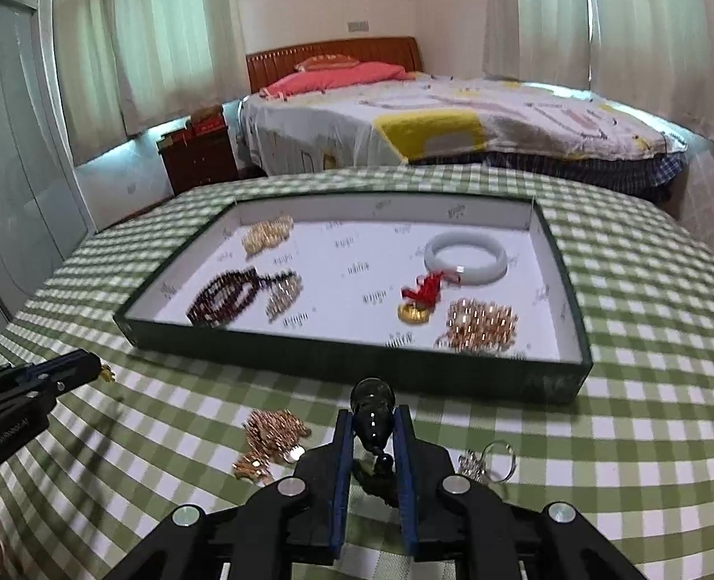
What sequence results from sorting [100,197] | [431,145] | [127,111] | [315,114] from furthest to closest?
[100,197] → [127,111] → [315,114] → [431,145]

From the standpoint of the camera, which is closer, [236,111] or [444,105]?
[444,105]

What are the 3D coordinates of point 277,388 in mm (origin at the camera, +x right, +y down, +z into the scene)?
(-48, 58, 197)

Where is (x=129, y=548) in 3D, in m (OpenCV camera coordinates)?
(-0.126, 0.131, 0.115)

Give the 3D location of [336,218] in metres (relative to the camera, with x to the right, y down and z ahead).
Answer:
(-0.022, -0.076, 0.362)

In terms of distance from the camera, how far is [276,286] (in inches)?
11.03

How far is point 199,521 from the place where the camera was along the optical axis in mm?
56

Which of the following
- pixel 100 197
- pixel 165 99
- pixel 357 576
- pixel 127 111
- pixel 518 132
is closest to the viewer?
pixel 357 576

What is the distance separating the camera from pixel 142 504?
0.453ft

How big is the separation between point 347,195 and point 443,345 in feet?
0.667

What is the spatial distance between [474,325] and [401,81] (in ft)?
7.226

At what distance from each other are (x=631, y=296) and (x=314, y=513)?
11.34 inches

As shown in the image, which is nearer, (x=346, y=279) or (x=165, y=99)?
(x=346, y=279)

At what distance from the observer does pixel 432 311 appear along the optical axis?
232 mm

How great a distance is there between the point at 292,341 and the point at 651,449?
0.212 m

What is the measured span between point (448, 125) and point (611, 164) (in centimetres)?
61.5

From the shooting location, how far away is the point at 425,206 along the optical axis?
1.084ft

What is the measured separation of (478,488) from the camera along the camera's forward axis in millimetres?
66

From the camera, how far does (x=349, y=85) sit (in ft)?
6.095

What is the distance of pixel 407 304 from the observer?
0.233 m

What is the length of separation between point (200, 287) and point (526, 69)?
6.595 feet

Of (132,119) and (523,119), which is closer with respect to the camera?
(523,119)

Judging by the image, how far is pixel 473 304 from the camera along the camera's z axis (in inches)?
8.61
